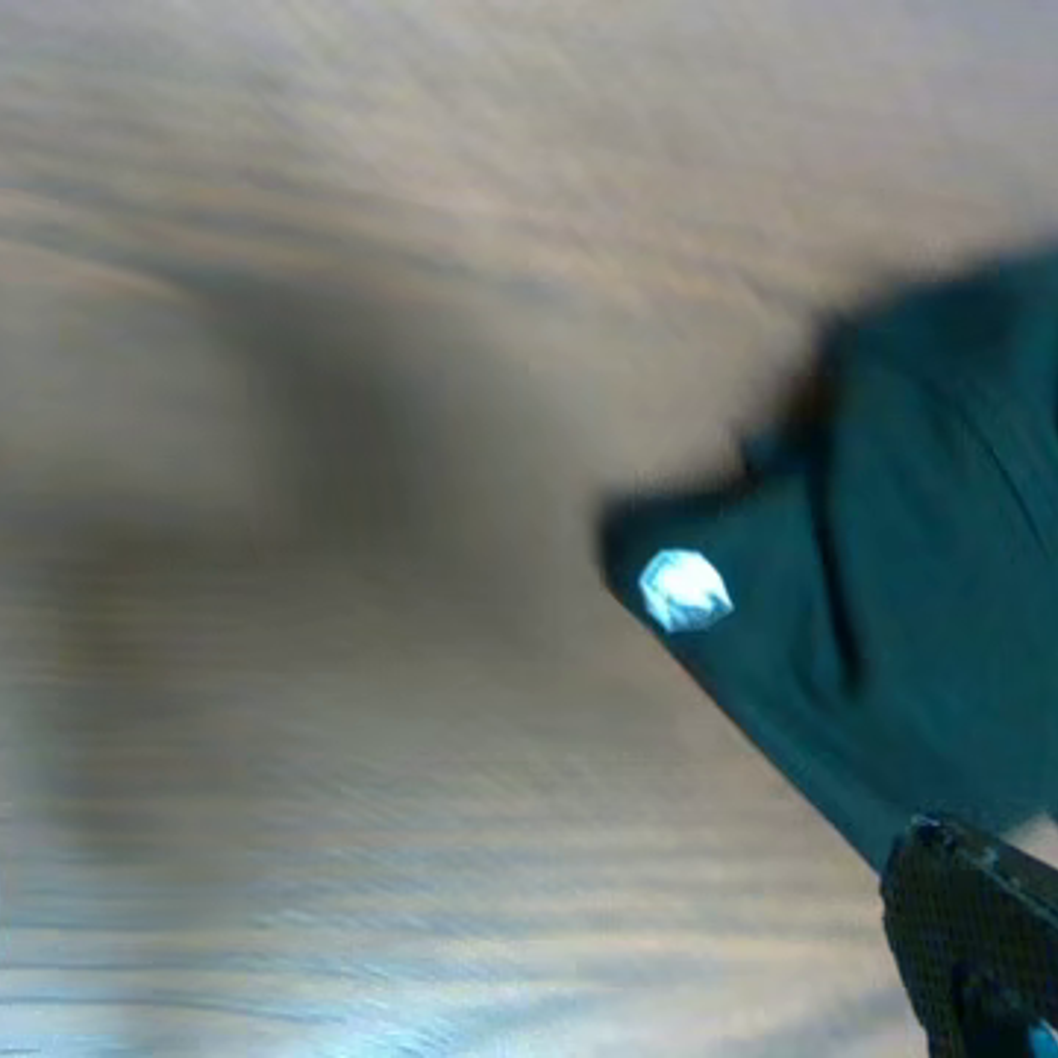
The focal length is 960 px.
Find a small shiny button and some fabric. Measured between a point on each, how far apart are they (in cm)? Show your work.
Small shiny button: pixel (686, 592), depth ~ 25.0 cm
Fabric: pixel (1038, 556), depth ~ 26.7 cm
Gap in the image plane ~ 10.5 cm
Depth gap = 26.7 - 25.0 = 1.7 cm
Total distance = sqrt(gap in the image plane**2 + depth gap**2) = sqrt(10.5**2 + 1.7**2) = 10.6 cm
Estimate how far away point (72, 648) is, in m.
0.22
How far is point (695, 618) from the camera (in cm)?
25.0
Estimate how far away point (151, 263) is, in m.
0.26
